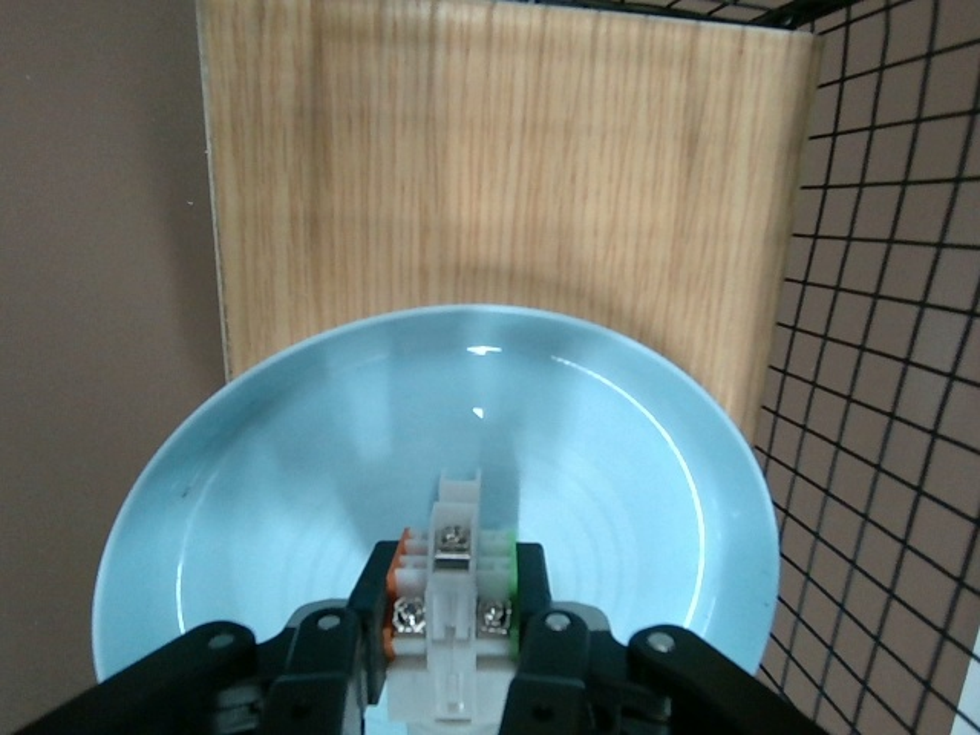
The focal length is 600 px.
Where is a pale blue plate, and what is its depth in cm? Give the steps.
Location: (253, 519)
Opposite edges: (130, 493), (766, 487)
Apparent size = sqrt((766 - 130)^2 + (493 - 487)^2) = 636 px
Physical size ≈ 16.0 cm
Distance from the camera = focal length * physical size / apparent size = 600 * 16.0 / 636 = 15.1 cm
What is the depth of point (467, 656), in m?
0.132
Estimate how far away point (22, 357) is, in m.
0.288
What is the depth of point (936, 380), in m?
0.380
